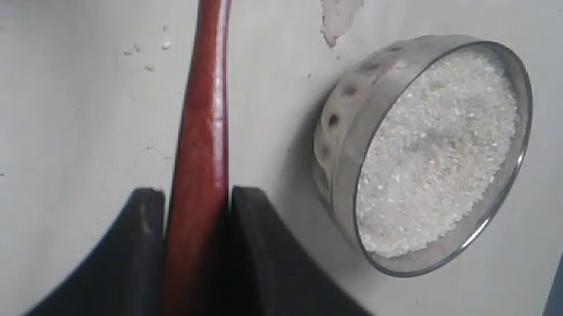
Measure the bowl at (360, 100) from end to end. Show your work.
Physical size ~ 12.9 cm
Endpoints: (368, 259), (466, 36)
Size in pixels = sqrt((466 - 368)**2 + (259 - 36)**2) = 244 px
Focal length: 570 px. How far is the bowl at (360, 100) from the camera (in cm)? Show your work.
Distance = focal length * physical size / size in pixels = 570 * 12.9 / 244 = 30.1 cm
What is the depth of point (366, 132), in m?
0.276
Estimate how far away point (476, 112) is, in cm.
32.7
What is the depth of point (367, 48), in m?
0.350
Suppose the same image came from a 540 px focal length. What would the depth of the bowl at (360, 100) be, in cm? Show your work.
Distance = focal length * physical size / size in pixels = 540 * 12.9 / 244 = 28.5 cm
